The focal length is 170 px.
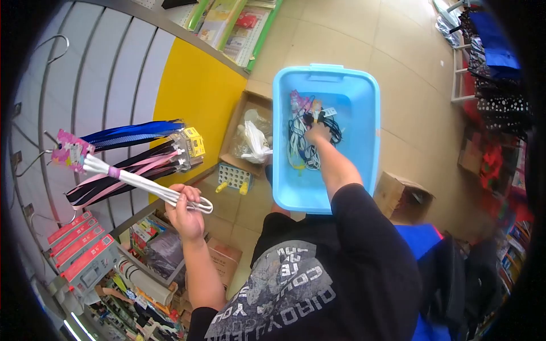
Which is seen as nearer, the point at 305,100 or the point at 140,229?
the point at 305,100

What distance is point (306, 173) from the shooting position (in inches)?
31.66

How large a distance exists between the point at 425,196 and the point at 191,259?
1.459 m

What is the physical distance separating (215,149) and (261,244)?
0.731m

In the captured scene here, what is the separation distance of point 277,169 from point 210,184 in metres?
1.092

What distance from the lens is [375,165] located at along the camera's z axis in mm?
495

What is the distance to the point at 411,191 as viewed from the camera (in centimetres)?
102.5

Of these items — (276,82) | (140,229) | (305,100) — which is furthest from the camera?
(140,229)

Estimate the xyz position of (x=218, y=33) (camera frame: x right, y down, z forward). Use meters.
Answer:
(-0.272, -0.686, 0.637)

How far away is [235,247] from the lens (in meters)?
1.658

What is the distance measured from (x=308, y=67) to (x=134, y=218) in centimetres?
84.0

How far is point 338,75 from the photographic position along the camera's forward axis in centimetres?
46.6

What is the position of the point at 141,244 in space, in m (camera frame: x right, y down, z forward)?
(-2.164, 1.219, 2.071)

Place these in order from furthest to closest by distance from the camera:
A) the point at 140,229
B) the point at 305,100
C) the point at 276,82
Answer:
the point at 140,229, the point at 305,100, the point at 276,82

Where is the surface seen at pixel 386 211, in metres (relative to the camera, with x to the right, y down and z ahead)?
(0.765, 0.275, 0.973)

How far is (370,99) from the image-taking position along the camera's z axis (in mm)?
470

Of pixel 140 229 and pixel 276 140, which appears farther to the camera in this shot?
pixel 140 229

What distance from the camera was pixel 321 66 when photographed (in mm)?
454

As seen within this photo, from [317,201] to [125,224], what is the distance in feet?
2.430

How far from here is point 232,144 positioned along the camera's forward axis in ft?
4.254

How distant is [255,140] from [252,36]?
2.394 ft

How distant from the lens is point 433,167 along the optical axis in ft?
5.564
